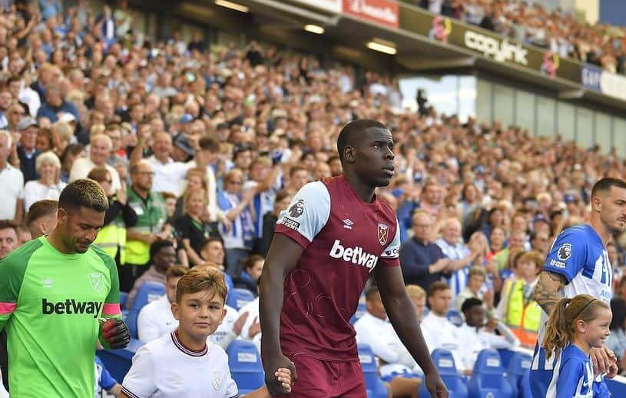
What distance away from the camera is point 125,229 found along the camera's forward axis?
997 cm

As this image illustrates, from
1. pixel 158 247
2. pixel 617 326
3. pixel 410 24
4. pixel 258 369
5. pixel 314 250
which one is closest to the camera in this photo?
pixel 314 250

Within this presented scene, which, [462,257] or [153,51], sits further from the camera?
[153,51]

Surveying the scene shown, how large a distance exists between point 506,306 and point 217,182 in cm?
368

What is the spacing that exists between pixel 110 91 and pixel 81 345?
33.8 feet

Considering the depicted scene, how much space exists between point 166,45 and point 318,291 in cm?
1734

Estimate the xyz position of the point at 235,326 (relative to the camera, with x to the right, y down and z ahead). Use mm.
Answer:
(-618, 1018, 8617)

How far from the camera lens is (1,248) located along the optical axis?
25.2ft

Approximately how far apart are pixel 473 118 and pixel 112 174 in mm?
20614

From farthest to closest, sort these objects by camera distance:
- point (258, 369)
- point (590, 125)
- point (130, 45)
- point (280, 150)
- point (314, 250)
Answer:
1. point (590, 125)
2. point (130, 45)
3. point (280, 150)
4. point (258, 369)
5. point (314, 250)

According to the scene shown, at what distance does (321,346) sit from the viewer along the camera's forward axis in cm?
487

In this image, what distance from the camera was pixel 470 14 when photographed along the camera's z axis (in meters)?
31.6

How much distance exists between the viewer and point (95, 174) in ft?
30.8

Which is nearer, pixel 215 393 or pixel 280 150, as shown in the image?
pixel 215 393

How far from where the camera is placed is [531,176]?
77.1ft

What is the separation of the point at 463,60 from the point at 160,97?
16.3 m

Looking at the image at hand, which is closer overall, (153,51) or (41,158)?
(41,158)

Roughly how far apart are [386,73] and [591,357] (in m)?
26.6

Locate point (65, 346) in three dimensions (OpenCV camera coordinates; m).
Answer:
(-1.15, 0.68, 5.03)

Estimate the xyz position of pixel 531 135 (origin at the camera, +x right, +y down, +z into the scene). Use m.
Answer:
(6.94, -2.02, 34.50)

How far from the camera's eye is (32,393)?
490 cm

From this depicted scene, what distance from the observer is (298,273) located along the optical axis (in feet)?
16.0

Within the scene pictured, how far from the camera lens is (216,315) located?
5.18m
